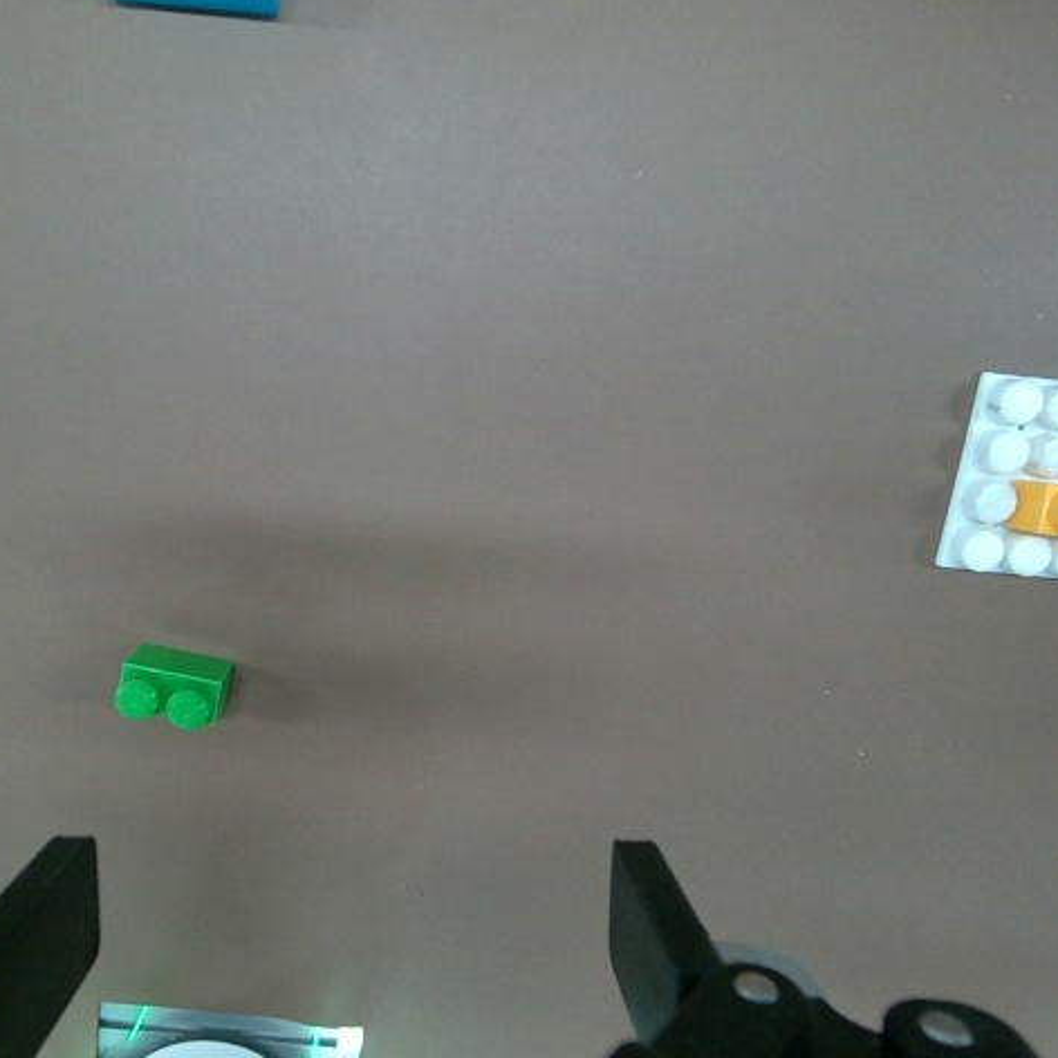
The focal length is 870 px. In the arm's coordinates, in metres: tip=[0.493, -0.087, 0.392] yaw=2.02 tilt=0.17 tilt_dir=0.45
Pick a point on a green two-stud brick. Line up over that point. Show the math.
Green two-stud brick: at (173, 687)
Spot straight below the gripper: (395, 468)
Offset right in the picture ~ -0.141 m
Offset up in the picture ~ -0.127 m
Picture right, in the arm's axes = (cos(yaw), sin(yaw)) = (cos(2.02), sin(2.02)) = (-0.434, 0.901)
Picture up, in the arm's axes = (-sin(yaw), cos(yaw)) = (-0.901, -0.434)
Move = offset right * picture right + offset up * picture up = -0.141 * (-0.434, 0.901) + (-0.127) * (-0.901, -0.434) = (0.176, -0.072) m
New position = tip + move = (0.493, -0.087) + (0.176, -0.072) = (0.669, -0.159) m
Length of the move = sqrt(0.176**2 + (-0.072)**2) = 0.190 m
Lined up before moving (within 0.02 m)? 0.190 >= 0.02, so no
